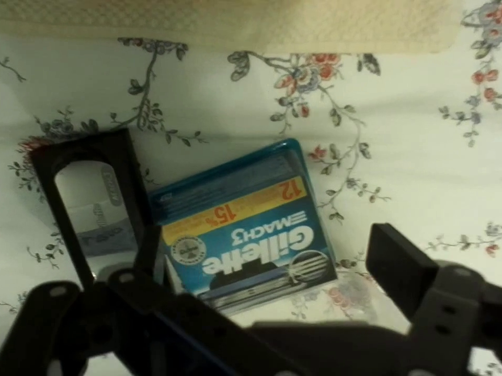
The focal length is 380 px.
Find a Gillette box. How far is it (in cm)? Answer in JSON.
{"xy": [250, 254], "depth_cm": 24.2}
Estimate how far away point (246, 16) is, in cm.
19.5
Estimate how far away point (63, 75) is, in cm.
21.7
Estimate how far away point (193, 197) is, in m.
0.236
